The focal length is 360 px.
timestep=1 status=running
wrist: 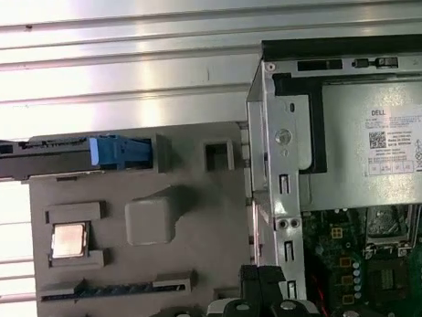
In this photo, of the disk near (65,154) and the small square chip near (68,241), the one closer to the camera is the disk.
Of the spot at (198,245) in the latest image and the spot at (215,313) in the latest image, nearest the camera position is the spot at (215,313) in the latest image.
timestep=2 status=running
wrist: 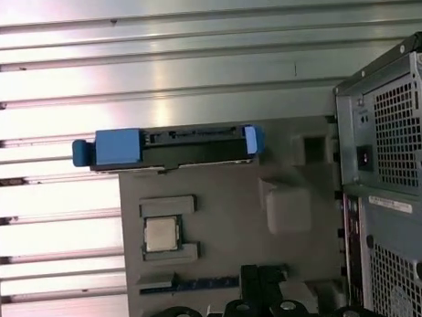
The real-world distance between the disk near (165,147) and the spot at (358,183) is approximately 212 mm.
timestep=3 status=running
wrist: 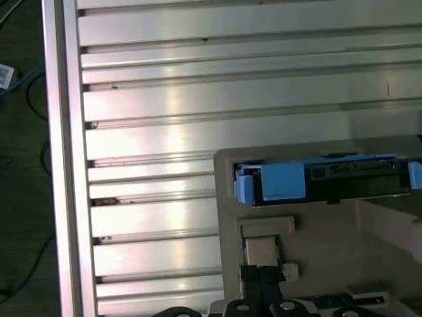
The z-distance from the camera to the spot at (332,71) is 378 mm.
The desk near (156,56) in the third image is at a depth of 383 mm.
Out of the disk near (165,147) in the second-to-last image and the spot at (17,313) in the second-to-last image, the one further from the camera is the spot at (17,313) in the second-to-last image.
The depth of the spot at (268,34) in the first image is 378 mm.
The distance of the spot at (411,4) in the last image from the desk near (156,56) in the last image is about 281 mm.
